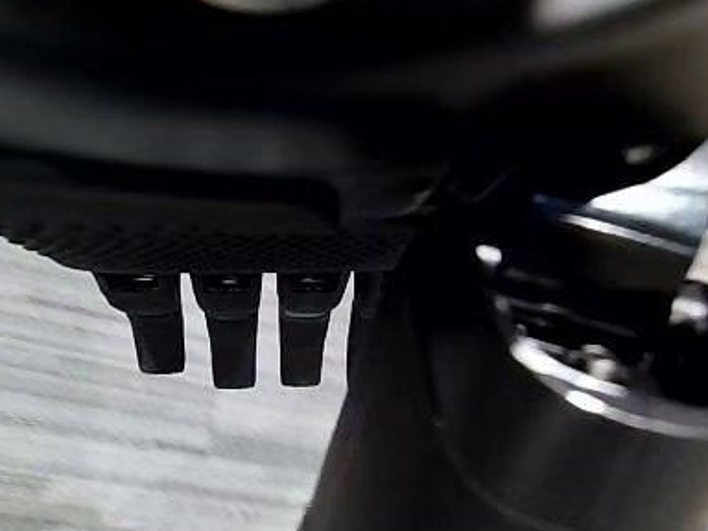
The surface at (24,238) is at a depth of 0.08 m.
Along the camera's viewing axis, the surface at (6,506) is 0.49 m out.
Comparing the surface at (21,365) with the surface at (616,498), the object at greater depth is the surface at (21,365).
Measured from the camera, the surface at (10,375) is 0.54 m away.
